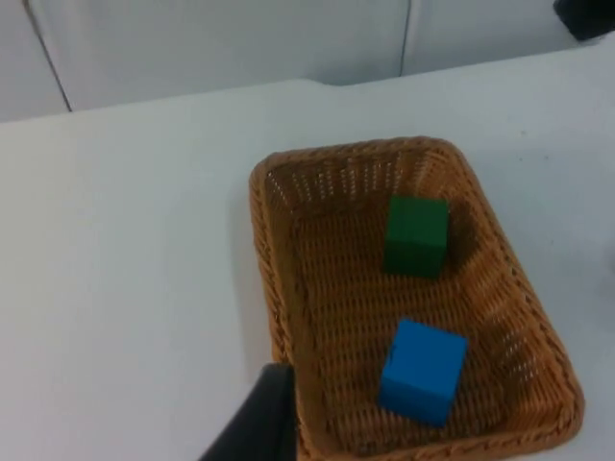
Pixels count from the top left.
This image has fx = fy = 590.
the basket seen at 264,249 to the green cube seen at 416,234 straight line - 12.3 centimeters
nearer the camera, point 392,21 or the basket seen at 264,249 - the basket seen at 264,249
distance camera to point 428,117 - 66.2 centimeters
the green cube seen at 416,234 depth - 47.5 centimeters
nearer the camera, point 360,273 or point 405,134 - point 360,273
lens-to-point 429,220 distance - 48.4 centimeters
